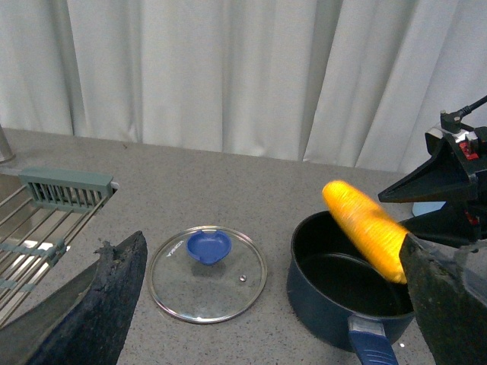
* **the pot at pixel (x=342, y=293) relative offset (hand frame):** 12.8 cm to the right, 26.8 cm down, 20.9 cm forward
* **end effector approach distance the corn:** 13.0 cm
* **left/right shift for the corn:** 9.9 cm to the right
